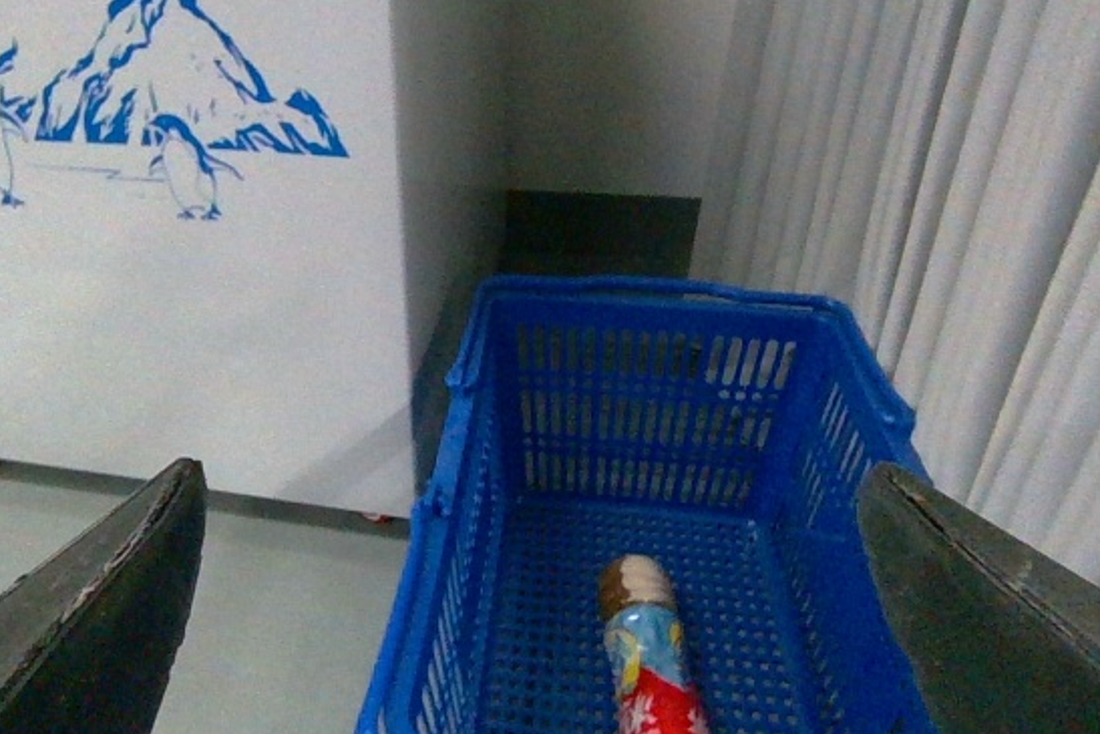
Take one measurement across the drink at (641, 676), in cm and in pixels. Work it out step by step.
Physical span ≈ 5.5 cm
Opposite edges: (615, 683), (687, 664)
Apparent span = √((687 − 615)² + (683 − 664)²) = 74 px
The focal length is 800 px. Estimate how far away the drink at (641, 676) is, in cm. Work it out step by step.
Distance from the camera = focal length × physical span / apparent span = 800 × 5.5 / 74 = 59.5 cm
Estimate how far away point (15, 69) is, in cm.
54.1
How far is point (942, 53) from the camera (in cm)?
49.3
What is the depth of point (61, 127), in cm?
56.0
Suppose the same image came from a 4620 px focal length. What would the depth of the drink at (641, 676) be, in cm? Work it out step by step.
Distance from the camera = focal length × physical span / apparent span = 4620 × 5.5 / 74 = 343.4 cm
